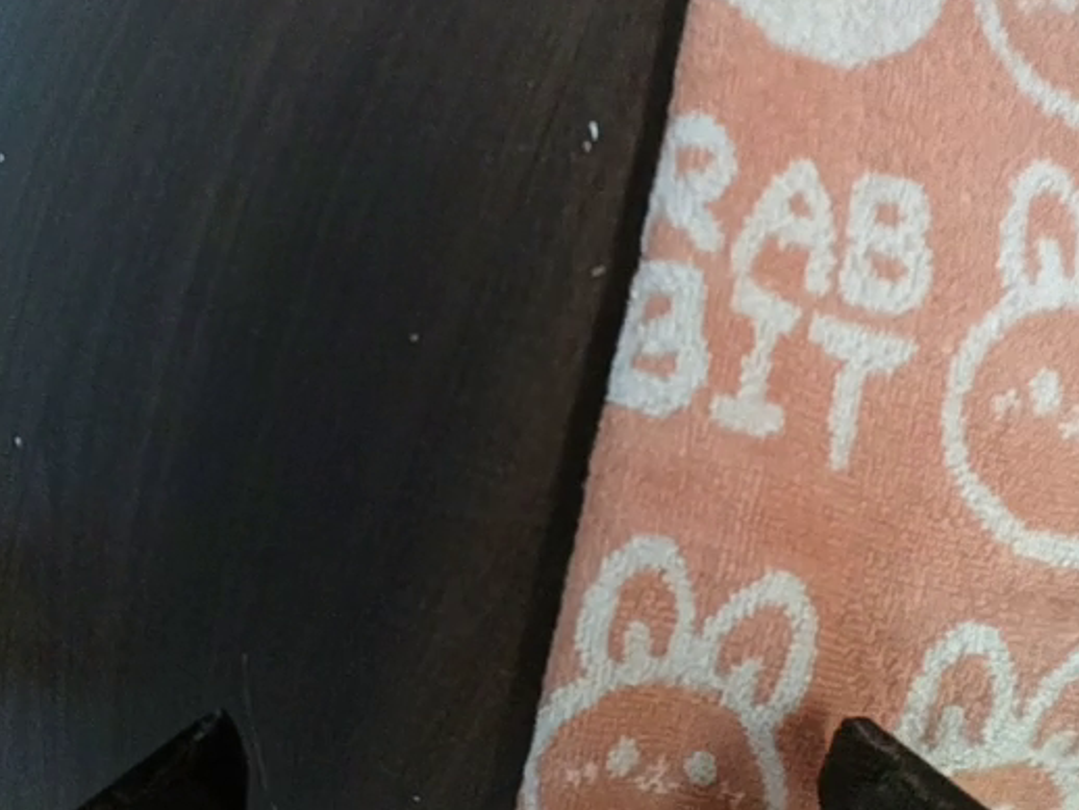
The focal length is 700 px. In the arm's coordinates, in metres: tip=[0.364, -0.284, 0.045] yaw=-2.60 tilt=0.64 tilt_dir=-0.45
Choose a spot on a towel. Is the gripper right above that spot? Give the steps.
Towel: at (880, 488)
Spot straight below the gripper: (584, 718)
Offset right in the image ≈ 0.049 m
Offset up in the image ≈ 0.041 m
Image right, in the arm's axes = (cos(yaw), sin(yaw)) = (cos(-2.60), sin(-2.60)) = (-0.857, -0.516)
Image up, in the arm's axes = (-sin(yaw), cos(yaw)) = (0.516, -0.857)
Move = offset right × image right + offset up × image up = 0.049 × (-0.857, -0.516) + 0.041 × (0.516, -0.857) = (-0.021, -0.060) m
Goal = tip + move = (0.364, -0.284) + (-0.021, -0.060) = (0.343, -0.344) m
Length of the move = √((-0.021)² + (-0.060)²) = 0.064 m
Lined up (within 0.02 m)? 0.064 ≥ 0.02, so no
